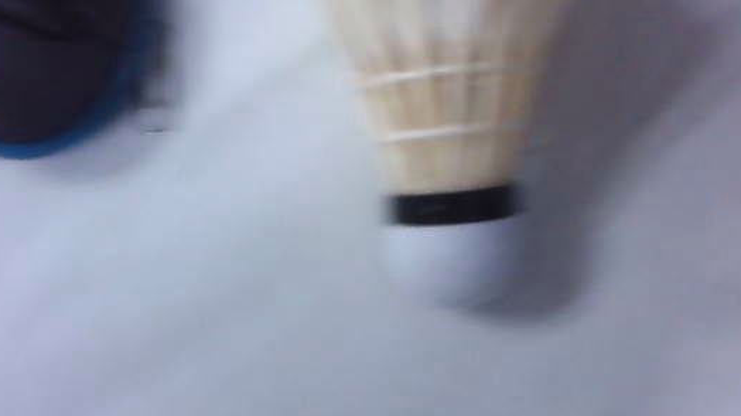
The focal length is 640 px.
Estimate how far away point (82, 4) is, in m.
0.135
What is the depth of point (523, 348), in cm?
14.2
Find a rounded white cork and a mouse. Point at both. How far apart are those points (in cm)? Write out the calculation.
Rounded white cork: pixel (461, 263), depth ~ 12.2 cm
Mouse: pixel (24, 2), depth ~ 13.0 cm
Gap across the image ~ 10.1 cm
Depth gap = 13.0 - 12.2 = 0.8 cm
Straight-line distance = sqrt(gap across the image**2 + depth gap**2) = sqrt(10.1**2 + 0.8**2) = 10.1 cm
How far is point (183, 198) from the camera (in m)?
0.149
